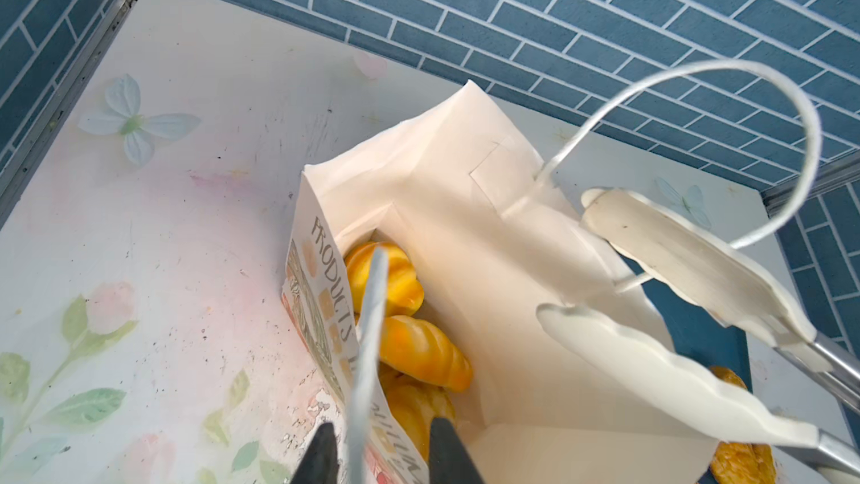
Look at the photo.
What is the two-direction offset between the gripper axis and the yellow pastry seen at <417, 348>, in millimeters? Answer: Go 27 mm right and 118 mm down.
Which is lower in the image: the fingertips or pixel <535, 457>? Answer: Pixel <535, 457> is lower in the image.
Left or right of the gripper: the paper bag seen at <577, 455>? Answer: right
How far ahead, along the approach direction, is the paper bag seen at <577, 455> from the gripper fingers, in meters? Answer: Looks like 0.077 m.
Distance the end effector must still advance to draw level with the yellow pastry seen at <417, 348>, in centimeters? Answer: The yellow pastry seen at <417, 348>: 14.6 cm.
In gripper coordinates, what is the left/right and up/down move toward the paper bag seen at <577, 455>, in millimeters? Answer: Go 115 mm right and 129 mm down.
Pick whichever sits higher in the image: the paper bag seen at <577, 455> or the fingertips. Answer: In the image, the fingertips appear higher than the paper bag seen at <577, 455>.
